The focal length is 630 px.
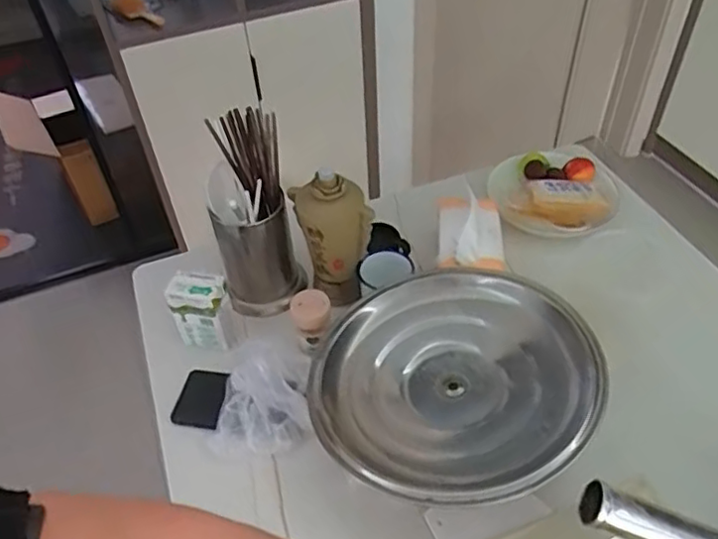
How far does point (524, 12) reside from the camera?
70.83 inches

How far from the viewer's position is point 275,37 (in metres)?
1.343

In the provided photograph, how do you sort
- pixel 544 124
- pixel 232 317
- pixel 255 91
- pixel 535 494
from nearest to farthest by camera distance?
pixel 535 494, pixel 232 317, pixel 255 91, pixel 544 124

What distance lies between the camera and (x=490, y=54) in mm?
1862

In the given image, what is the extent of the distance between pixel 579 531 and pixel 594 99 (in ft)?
5.617

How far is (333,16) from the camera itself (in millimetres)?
1367

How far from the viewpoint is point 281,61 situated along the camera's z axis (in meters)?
1.406

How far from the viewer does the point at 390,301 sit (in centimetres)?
76.7

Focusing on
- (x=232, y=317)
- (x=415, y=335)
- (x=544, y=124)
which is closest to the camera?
(x=415, y=335)

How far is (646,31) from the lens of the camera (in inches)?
74.42

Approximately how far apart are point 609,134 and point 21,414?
2.029m

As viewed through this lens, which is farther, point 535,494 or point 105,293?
point 105,293

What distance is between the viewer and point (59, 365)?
1832mm

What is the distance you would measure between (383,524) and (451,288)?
279mm

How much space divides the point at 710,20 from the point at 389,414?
1.813 meters

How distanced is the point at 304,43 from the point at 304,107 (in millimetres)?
178

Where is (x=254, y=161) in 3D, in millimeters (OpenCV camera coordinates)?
(-129, -134, 780)

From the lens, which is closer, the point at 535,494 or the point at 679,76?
the point at 535,494

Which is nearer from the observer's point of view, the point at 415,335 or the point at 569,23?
the point at 415,335

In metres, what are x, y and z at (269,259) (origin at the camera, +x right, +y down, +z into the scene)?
(-0.119, -0.014, 0.836)

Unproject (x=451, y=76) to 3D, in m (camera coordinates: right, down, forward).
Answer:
(0.274, -0.570, 1.866)

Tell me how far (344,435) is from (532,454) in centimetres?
18.7

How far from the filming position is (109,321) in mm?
1836
